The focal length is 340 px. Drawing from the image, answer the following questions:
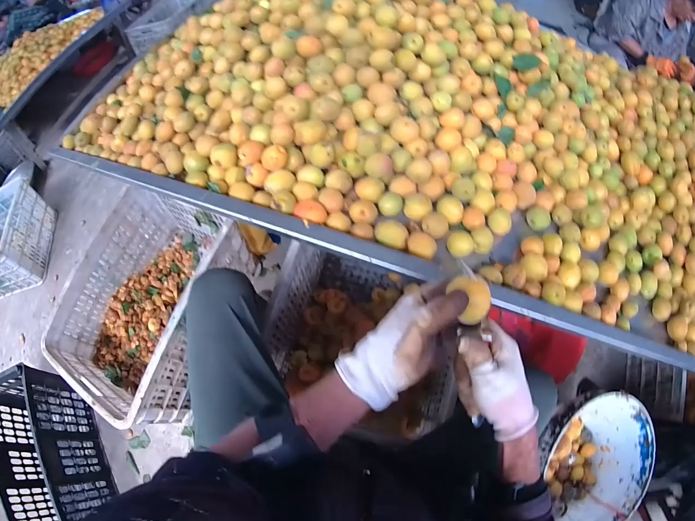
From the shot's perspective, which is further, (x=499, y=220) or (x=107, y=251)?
(x=107, y=251)

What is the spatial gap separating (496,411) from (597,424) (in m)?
0.574

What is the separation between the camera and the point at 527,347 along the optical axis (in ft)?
2.709

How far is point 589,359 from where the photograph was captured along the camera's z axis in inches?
30.24

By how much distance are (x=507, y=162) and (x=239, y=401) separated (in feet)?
1.906

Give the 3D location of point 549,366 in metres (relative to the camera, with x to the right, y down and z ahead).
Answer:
(0.549, 0.289, 0.761)

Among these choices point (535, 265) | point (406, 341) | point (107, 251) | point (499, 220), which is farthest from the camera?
point (107, 251)

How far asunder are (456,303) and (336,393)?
0.139 m

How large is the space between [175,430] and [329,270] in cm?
63.2

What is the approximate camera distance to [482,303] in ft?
0.938

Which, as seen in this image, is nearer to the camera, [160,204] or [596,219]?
[596,219]

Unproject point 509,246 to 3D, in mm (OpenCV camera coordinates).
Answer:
(278, -24, 530)

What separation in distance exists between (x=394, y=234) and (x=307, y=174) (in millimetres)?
170

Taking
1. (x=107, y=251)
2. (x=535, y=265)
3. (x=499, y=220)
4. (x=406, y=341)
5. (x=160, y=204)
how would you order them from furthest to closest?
(x=160, y=204) → (x=107, y=251) → (x=499, y=220) → (x=535, y=265) → (x=406, y=341)

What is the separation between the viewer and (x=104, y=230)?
2.242ft

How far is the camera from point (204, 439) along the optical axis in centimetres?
39.8

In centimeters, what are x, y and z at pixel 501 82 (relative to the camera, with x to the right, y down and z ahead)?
(28.9, -33.7, 52.2)

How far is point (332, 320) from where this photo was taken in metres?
0.802

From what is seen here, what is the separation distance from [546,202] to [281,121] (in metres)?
0.476

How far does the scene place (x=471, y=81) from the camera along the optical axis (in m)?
0.528

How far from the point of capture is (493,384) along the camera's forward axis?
27.3 centimetres

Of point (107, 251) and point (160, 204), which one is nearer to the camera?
point (107, 251)

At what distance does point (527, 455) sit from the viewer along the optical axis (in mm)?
259
